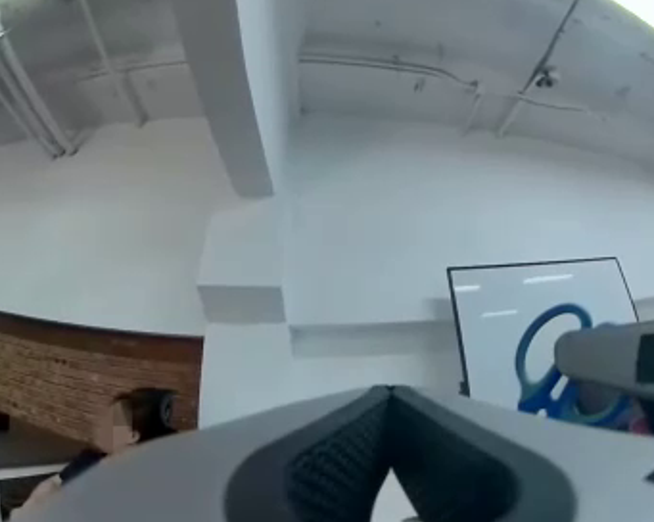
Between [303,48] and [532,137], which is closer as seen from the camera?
[303,48]

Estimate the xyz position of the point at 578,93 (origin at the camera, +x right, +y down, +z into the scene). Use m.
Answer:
(2.256, -1.591, 1.780)

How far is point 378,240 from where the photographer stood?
5.459 ft

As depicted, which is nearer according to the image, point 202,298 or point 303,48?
point 202,298

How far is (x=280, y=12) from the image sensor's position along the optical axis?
3.791ft

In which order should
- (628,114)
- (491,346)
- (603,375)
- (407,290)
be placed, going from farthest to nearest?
(628,114), (407,290), (491,346), (603,375)

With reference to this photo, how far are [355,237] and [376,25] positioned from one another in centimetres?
152.4

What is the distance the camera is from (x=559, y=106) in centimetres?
167.2

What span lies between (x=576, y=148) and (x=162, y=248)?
367.6 centimetres

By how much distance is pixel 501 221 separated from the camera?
172.8 cm

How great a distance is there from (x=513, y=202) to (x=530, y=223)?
20.7 cm

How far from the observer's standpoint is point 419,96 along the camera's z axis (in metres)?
1.945

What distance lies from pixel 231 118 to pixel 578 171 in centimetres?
286.3

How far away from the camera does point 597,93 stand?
1.715 meters

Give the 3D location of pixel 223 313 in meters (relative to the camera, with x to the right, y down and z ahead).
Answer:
(-0.512, 0.258, 1.431)

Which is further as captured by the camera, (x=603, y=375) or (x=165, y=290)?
(x=165, y=290)

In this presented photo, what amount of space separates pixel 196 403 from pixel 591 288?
231.2 cm

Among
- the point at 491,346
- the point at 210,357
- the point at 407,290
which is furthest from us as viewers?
the point at 407,290

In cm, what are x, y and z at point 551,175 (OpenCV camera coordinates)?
(190.1, -74.2, 193.8)

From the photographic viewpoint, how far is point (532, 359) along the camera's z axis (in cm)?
115.7

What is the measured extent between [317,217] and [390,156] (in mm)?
742

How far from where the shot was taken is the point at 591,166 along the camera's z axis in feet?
6.641

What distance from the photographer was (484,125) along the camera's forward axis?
2095mm
